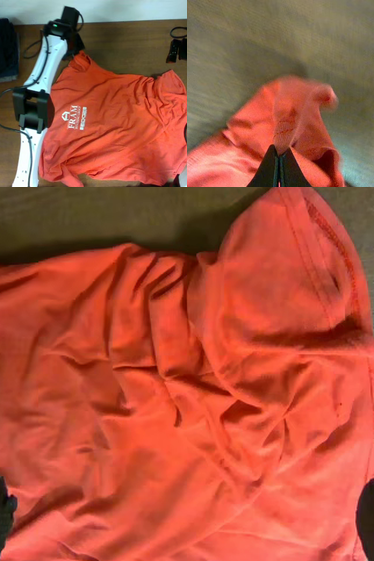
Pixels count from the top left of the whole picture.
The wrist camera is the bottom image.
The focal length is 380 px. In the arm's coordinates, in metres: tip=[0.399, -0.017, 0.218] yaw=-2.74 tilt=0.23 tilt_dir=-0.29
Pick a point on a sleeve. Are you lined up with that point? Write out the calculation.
Sleeve: at (315, 257)
Spot straight below the gripper: (231, 332)
Offset right in the picture ≈ 0.057 m
Offset up in the picture ≈ 0.055 m
Picture right, in the arm's axes = (cos(yaw), sin(yaw)) = (cos(-2.74), sin(-2.74)) = (-0.920, -0.391)
Picture up, in the arm's axes = (-sin(yaw), cos(yaw)) = (0.391, -0.920)
Move = offset right × picture right + offset up × picture up = 0.057 × (-0.920, -0.391) + 0.055 × (0.391, -0.920) = (-0.031, -0.073) m
New position = tip + move = (0.399, -0.017) + (-0.031, -0.073) = (0.368, -0.090) m
Length of the move = √((-0.031)² + (-0.073)²) = 0.079 m
Lined up (within 0.02 m)? 0.079 ≥ 0.02, so no
